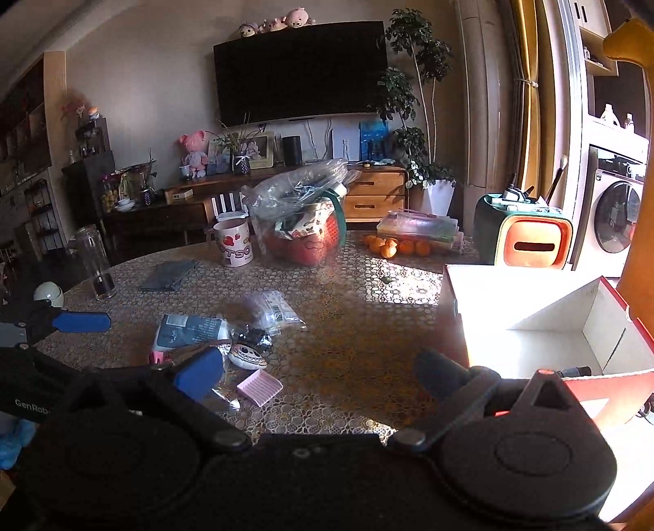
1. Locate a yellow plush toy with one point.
yellow plush toy not found
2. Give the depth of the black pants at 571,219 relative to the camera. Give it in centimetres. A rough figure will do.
black pants not found
3. Assess if point 307,75 is at a larger distance from the camera than point 222,346. Answer yes or no.
yes
